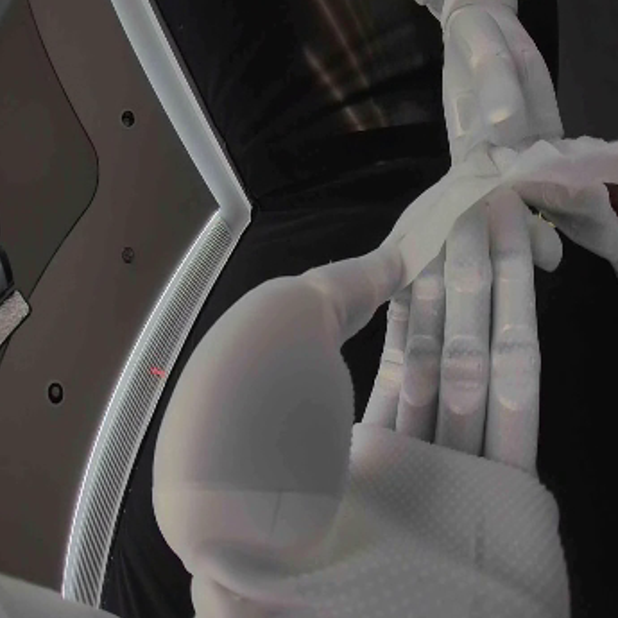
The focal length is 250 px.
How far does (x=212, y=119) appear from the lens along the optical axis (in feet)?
4.082

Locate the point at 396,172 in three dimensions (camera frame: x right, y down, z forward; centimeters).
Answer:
(40.4, -52.6, 103.8)

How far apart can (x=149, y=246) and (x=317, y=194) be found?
0.881 metres

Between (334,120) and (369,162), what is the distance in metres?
0.233

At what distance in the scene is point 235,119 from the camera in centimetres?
117.6

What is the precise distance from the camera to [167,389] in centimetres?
107.3

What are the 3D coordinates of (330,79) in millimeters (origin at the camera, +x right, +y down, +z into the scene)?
(63, -772, 851)

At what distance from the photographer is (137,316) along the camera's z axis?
101.2cm

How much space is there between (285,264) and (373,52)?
2.641 ft

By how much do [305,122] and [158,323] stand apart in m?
1.034

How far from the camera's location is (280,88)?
0.958m

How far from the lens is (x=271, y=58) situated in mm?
867

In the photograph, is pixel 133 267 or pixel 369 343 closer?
pixel 369 343

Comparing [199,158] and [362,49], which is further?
[199,158]

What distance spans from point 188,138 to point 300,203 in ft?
2.322

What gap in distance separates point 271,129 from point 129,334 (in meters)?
1.047

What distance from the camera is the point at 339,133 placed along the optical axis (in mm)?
1015

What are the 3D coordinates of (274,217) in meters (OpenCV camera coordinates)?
(-0.207, -0.430, 1.402)

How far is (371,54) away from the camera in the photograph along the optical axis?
706 mm

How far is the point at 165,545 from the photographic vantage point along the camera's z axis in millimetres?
652

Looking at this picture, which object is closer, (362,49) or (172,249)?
(362,49)
